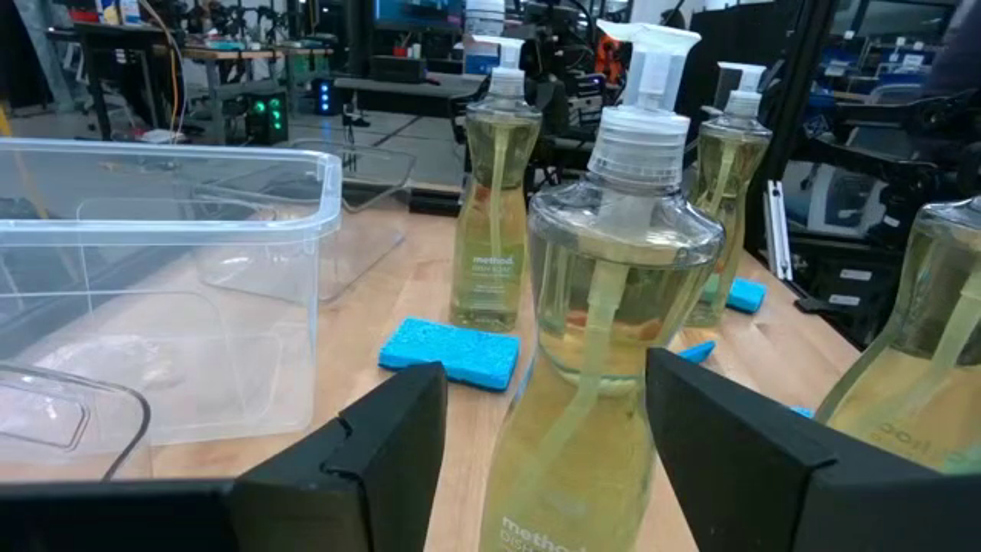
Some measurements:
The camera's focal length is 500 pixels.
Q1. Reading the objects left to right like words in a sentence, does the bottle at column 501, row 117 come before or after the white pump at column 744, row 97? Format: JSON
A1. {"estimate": "before"}

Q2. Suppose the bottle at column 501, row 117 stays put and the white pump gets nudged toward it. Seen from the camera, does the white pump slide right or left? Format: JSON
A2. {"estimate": "left"}

